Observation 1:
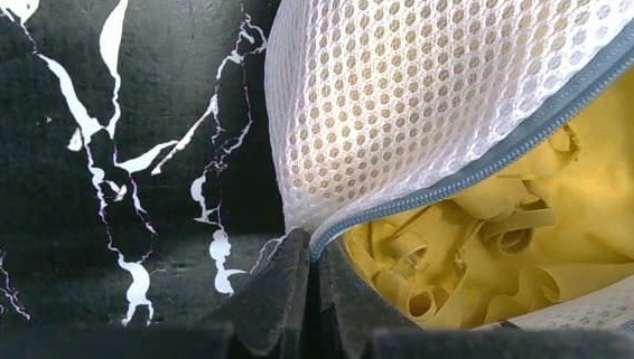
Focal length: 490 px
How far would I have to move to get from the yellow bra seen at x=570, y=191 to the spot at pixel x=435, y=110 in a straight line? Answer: 8.4 centimeters
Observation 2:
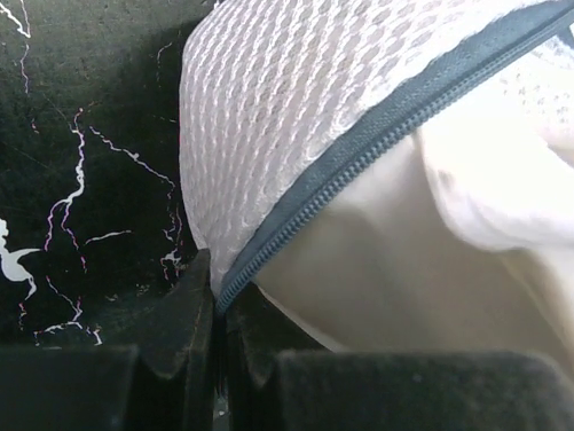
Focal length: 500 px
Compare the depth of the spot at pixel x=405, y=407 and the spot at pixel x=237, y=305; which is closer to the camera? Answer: The spot at pixel x=405, y=407
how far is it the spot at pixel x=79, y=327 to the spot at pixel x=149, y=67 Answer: 9.6 centimeters
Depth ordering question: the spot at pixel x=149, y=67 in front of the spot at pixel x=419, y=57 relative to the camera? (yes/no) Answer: No
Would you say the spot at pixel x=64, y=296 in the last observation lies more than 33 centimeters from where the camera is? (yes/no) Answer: No
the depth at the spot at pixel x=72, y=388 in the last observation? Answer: 3.1 centimeters
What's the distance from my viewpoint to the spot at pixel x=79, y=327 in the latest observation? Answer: 17.4 centimeters
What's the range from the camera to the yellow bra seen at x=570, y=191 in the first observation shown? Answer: 16.9 centimeters
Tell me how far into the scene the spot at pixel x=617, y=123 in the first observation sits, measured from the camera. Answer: 16.4 centimeters
